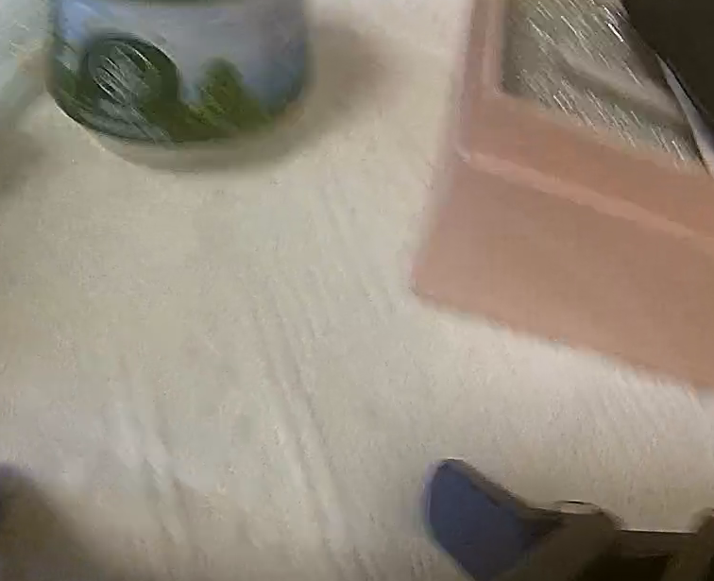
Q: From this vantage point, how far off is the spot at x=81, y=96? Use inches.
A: 6.9
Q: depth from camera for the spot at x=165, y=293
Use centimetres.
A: 17.4
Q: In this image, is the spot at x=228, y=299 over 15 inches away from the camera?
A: No.
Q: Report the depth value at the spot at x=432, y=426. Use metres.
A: 0.163
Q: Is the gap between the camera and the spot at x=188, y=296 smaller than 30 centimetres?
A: Yes.
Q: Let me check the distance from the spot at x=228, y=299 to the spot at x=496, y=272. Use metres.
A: 0.067
